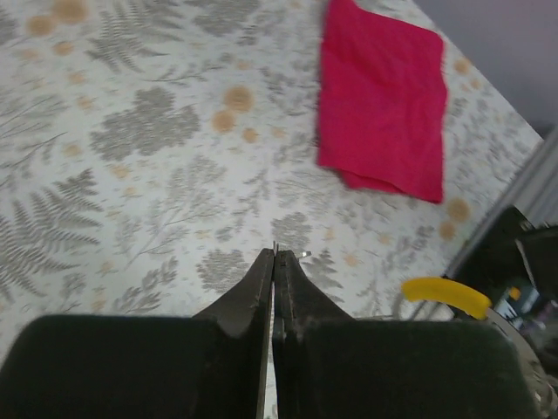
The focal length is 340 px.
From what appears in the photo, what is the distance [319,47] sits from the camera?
19.99 inches

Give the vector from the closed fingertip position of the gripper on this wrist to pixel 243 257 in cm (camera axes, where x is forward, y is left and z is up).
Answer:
(25.9, 4.1, -3.3)

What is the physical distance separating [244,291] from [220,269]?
314 mm

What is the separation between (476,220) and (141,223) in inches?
18.49

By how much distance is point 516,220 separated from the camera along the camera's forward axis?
0.511 metres

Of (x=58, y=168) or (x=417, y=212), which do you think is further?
(x=417, y=212)

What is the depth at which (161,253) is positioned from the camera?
38.6cm

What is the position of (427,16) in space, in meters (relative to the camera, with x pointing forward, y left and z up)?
(0.625, -0.274, 0.369)

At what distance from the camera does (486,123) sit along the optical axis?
1.826ft

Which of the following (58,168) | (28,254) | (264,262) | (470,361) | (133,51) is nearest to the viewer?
(470,361)

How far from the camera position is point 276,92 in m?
0.472

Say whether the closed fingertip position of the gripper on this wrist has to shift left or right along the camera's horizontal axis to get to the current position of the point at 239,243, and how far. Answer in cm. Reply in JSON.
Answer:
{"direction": "left", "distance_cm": 4.7}

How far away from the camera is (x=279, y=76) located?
18.87 inches

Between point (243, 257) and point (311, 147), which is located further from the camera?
point (311, 147)

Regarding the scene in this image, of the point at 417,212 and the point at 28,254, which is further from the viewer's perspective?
the point at 417,212

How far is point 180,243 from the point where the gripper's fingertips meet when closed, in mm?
269

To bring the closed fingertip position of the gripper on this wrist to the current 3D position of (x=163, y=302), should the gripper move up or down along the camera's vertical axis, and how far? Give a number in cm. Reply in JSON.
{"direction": "down", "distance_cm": 7.9}

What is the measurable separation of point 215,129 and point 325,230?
0.193 meters

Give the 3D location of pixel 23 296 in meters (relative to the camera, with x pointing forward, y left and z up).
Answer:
(0.343, 0.264, -0.084)

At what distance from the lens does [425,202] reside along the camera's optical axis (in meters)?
0.490

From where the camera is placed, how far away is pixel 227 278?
1.304 feet

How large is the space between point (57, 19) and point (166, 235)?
0.307 m

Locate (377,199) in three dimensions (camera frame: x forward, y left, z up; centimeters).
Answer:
(47.2, -13.5, 2.0)

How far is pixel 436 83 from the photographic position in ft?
1.733

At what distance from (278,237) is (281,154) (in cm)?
11.3

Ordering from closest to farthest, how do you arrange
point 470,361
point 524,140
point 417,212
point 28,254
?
point 470,361 < point 28,254 < point 417,212 < point 524,140

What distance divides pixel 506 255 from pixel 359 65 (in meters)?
0.326
